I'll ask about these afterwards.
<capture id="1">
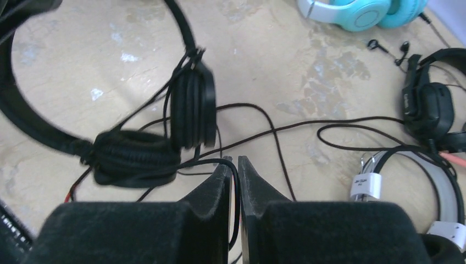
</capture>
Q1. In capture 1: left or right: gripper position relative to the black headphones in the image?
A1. Right.

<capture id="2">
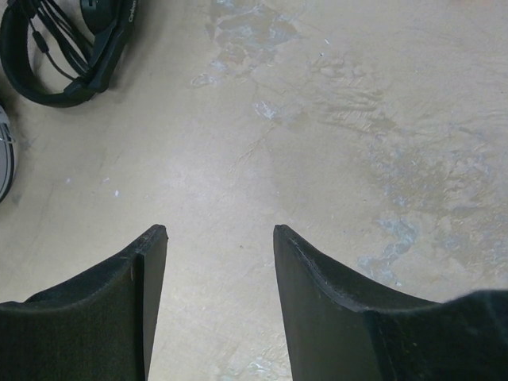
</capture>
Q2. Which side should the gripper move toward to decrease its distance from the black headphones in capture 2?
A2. Left.

